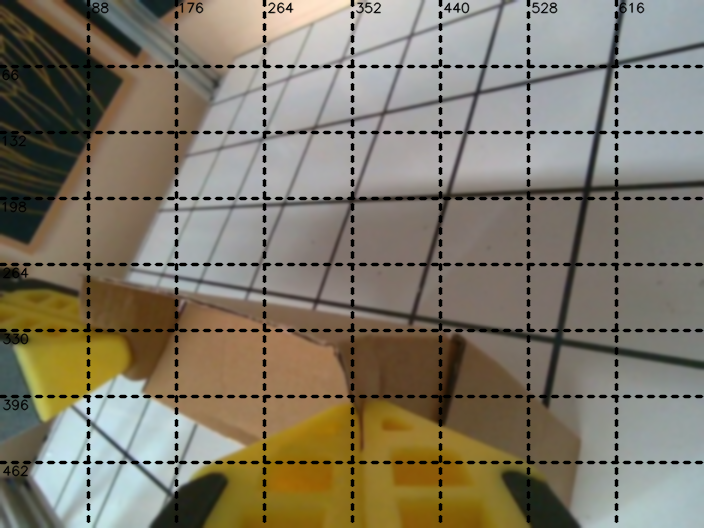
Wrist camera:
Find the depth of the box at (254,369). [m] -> ~0.163 meters
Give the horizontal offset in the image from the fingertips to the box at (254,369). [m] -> 0.039 meters to the left
